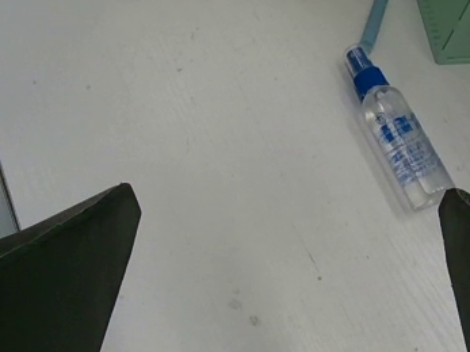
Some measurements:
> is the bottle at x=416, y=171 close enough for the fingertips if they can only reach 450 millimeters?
Yep.
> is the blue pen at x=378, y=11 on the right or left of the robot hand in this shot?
right
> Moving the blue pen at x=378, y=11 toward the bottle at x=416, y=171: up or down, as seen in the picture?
down
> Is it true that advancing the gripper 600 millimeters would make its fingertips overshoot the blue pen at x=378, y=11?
Yep.
